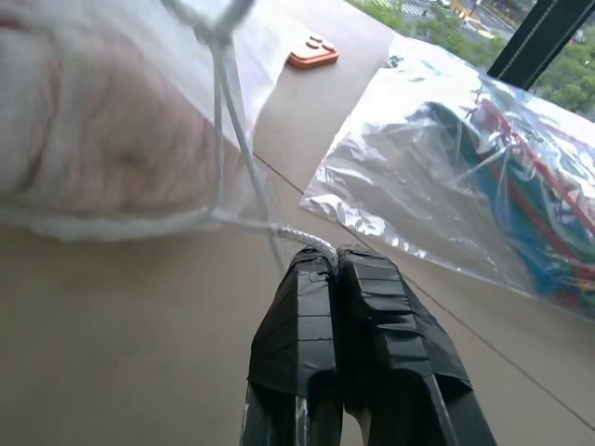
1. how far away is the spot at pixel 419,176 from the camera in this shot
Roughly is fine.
281 millimeters
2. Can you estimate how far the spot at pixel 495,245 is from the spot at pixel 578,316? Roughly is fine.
72 millimeters
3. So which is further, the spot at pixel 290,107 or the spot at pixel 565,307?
the spot at pixel 290,107
